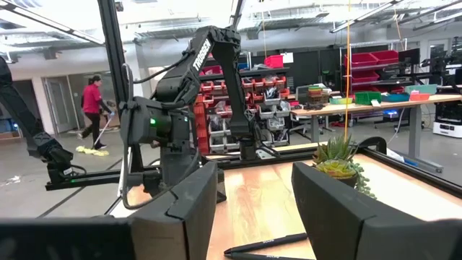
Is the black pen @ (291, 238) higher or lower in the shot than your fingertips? In the shot, the black pen @ (291, 238) appears lower than the fingertips.
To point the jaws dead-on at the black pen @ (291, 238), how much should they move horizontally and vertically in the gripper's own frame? Correction is 8.4 cm to the right and 23.9 cm down.
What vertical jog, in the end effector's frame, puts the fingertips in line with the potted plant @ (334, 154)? The up/down offset of the potted plant @ (334, 154) from the tool axis, in the gripper frame, is 16.8 cm down.
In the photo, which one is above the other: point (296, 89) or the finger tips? In the photo, point (296, 89) is above the finger tips.
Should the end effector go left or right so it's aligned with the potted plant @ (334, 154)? Easy: right.
